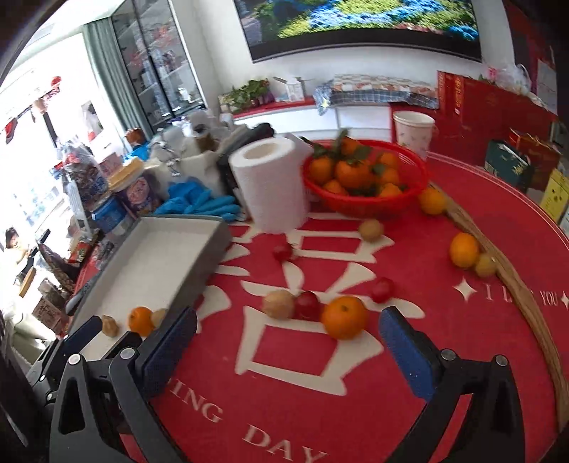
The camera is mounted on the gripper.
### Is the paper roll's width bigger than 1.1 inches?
yes

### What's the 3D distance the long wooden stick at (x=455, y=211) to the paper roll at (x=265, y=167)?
9.4 inches

